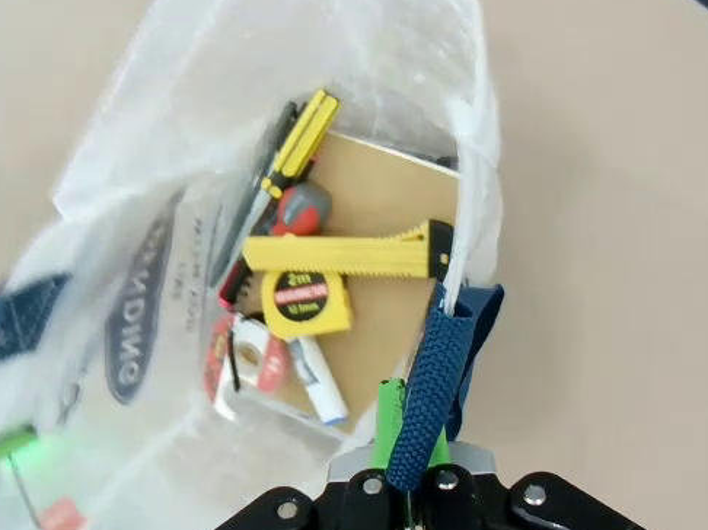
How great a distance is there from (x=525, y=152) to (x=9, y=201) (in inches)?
18.43

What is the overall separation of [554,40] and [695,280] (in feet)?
0.694

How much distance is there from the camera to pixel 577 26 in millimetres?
338

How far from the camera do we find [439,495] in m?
0.102

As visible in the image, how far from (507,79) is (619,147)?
0.096 metres

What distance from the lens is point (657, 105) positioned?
0.336 meters

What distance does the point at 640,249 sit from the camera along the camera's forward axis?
356mm

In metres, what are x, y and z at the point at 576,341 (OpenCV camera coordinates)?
(0.169, 0.057, 0.375)

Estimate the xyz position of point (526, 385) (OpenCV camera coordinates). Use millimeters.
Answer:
(133, 92, 387)

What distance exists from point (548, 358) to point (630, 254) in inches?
3.99

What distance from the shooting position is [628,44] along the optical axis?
1.091ft

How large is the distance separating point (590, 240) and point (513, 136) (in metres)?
0.095

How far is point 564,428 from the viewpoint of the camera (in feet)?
1.268

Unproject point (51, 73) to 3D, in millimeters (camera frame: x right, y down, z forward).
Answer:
(-281, -182, 417)

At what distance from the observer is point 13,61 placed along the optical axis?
42.3 centimetres

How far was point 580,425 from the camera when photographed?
38.4cm

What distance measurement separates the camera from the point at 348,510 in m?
0.100

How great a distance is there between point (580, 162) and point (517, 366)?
16.0 cm
